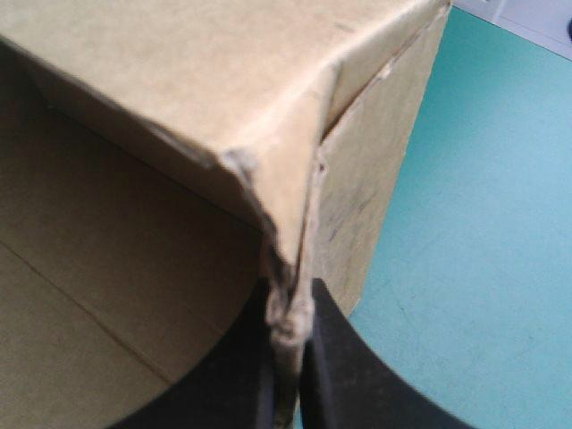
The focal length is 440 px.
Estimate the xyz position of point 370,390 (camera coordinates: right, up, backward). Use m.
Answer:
(0.013, -0.031, -0.070)

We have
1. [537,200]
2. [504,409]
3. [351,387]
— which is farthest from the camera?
[537,200]

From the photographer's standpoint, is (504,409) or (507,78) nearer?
(504,409)

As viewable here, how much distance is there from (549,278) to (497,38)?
28.6 centimetres

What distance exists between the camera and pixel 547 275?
303 mm

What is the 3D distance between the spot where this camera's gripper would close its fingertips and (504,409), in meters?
0.20

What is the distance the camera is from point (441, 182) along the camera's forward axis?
34.8 cm

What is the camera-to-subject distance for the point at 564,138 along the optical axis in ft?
1.27

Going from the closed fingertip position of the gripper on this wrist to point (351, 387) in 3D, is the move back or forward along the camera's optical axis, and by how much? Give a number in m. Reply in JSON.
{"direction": "back", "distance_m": 0.052}

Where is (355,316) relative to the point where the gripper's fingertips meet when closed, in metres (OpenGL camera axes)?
(0.043, -0.045, -0.155)

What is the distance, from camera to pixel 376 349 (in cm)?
26.6

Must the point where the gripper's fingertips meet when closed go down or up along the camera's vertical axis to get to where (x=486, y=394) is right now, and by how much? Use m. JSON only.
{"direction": "down", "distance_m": 0.083}

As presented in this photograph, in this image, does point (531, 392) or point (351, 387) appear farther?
point (531, 392)

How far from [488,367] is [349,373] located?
23.0 centimetres

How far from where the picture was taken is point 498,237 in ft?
1.05

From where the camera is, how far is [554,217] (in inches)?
13.16

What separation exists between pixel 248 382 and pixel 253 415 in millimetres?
10

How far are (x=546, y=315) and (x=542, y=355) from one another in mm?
28

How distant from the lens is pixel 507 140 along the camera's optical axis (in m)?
0.38

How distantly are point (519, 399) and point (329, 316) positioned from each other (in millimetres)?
220

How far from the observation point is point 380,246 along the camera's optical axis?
0.31 meters

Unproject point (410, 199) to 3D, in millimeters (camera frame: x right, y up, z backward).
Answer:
(95, -5, -336)

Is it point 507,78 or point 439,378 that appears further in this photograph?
point 507,78

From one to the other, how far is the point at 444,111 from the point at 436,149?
51 millimetres

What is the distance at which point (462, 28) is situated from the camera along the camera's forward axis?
0.48 metres

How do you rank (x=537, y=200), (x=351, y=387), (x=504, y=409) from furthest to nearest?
(x=537, y=200) → (x=504, y=409) → (x=351, y=387)

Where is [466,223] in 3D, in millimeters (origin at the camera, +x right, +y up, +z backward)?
(133, -22, -326)
